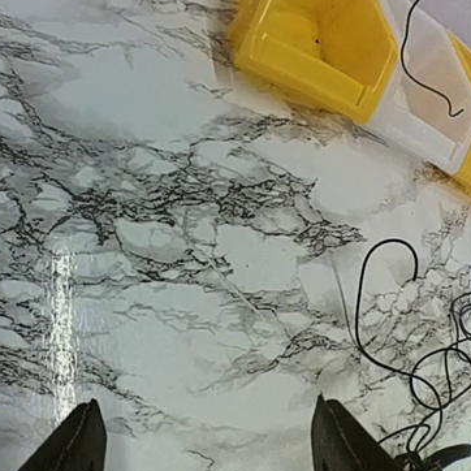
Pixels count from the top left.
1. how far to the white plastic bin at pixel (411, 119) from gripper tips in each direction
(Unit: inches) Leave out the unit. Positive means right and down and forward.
+6.8, -0.2, +10.8
